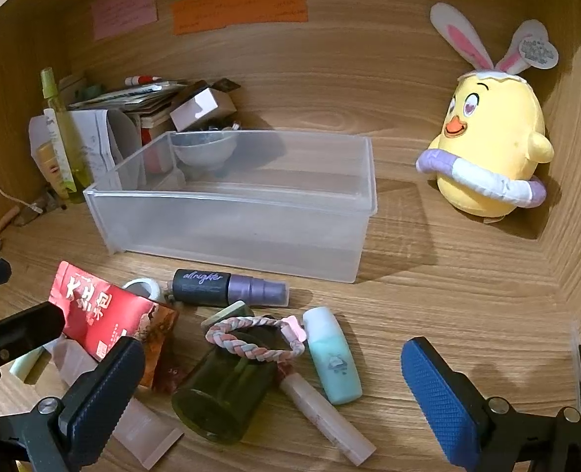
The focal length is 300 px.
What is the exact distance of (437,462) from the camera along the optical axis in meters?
0.13

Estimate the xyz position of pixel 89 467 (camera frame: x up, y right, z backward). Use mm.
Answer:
(-143, -124, -116)

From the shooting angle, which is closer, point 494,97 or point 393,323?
point 393,323

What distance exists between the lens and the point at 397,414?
0.511 ft

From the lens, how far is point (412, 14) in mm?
306

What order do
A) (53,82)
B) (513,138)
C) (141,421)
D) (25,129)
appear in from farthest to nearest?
(25,129), (53,82), (513,138), (141,421)

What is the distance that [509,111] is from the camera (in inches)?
9.16

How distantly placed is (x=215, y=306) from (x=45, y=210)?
1.240 ft

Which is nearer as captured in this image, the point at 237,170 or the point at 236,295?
the point at 236,295

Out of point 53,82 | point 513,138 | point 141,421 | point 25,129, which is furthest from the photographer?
point 25,129

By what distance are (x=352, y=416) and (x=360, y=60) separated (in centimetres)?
41.4

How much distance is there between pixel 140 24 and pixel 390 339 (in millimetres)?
566

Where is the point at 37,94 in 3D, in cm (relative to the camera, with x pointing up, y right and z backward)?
(27.2, -45.3, -36.7)

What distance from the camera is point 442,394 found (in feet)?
0.24

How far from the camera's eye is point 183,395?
12.5cm

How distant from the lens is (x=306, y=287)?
24.8 centimetres

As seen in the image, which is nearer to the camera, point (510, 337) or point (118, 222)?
point (510, 337)

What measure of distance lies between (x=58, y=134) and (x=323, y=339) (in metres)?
0.43

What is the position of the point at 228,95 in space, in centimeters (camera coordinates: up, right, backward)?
(22.2, -9.4, -43.6)

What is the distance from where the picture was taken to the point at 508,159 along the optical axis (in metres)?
0.24

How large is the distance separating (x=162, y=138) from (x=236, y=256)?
20.8 cm

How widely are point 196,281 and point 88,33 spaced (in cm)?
55.1

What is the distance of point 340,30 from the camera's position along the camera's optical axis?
1.141 feet
